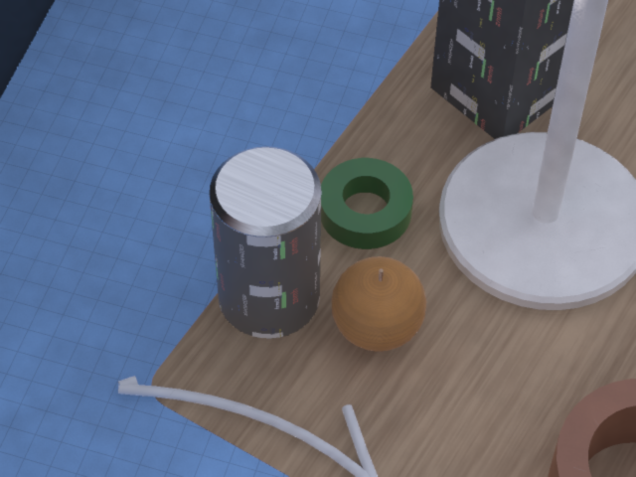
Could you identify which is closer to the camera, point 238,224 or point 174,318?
point 238,224

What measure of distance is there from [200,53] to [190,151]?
9.2cm

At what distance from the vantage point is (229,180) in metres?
0.911

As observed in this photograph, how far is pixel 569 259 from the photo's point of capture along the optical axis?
3.314 ft

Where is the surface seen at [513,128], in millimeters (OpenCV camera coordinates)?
(136, -76, 1077)

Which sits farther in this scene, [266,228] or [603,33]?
[603,33]

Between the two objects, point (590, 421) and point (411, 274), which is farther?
point (411, 274)

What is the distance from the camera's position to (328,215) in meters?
1.024

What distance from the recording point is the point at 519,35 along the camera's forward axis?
990 mm

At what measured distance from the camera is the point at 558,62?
3.476ft

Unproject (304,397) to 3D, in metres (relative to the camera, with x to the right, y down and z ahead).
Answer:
(-0.008, 0.100, 0.966)

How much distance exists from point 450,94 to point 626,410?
0.944ft

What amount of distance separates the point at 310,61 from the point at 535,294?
0.257 metres

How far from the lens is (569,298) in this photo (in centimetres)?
99.4

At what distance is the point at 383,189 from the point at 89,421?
0.253 m

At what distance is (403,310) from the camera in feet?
3.111

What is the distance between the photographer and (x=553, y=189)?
996 millimetres
